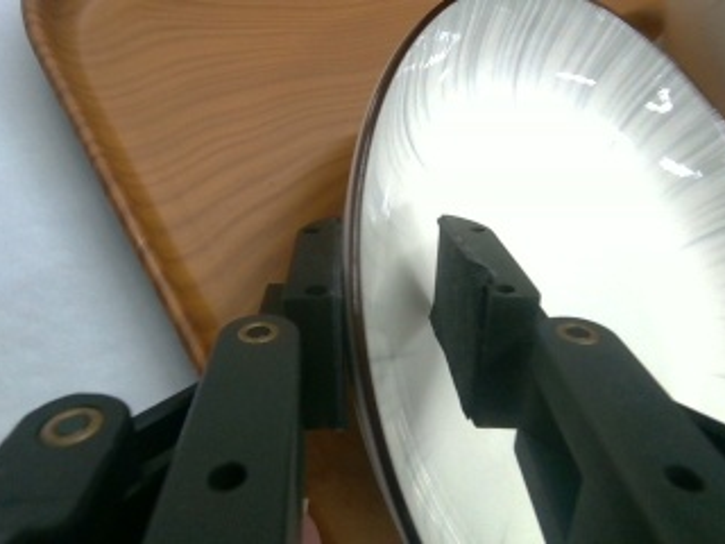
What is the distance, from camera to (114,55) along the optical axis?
4.47 inches

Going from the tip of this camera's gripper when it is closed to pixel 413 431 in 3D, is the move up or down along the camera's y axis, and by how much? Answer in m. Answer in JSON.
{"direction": "down", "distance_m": 0.038}

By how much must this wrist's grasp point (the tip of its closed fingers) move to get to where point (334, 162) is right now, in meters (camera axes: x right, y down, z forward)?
(-0.011, -0.025, 0.024)

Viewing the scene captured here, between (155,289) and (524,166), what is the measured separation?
11.0 cm

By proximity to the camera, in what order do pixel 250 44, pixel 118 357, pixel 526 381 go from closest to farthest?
pixel 526 381
pixel 118 357
pixel 250 44

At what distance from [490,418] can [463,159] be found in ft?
0.24

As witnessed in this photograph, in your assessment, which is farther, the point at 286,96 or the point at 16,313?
the point at 286,96

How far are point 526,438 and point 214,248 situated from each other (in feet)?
0.25

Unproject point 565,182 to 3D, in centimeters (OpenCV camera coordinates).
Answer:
(6.6, -2.9, 15.9)

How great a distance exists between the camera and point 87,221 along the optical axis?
0.10 metres

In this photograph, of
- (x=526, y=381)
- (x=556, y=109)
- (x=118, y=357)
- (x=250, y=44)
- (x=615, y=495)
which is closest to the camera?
(x=615, y=495)

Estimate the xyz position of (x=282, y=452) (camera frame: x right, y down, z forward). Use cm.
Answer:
(-0.9, 1.9, 5.2)

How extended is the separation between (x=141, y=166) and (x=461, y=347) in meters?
0.08

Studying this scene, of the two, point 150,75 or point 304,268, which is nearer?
point 304,268

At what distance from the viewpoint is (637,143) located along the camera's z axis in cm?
16.7

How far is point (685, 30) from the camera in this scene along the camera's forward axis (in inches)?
7.57

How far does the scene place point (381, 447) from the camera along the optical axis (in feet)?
0.24

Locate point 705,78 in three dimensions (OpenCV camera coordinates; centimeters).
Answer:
(13.4, -7.6, 19.1)

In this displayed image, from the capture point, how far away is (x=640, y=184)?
169 millimetres

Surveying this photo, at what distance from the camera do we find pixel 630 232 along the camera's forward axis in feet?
0.55

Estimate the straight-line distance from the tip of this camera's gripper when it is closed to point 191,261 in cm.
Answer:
4.2

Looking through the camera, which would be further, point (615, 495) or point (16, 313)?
point (16, 313)

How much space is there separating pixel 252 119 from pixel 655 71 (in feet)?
0.43

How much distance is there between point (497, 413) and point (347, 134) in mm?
85

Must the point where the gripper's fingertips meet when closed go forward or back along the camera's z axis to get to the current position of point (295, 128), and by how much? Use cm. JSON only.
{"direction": "forward", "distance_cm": 2.2}

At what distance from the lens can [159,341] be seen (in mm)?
105

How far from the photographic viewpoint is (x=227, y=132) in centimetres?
12.1
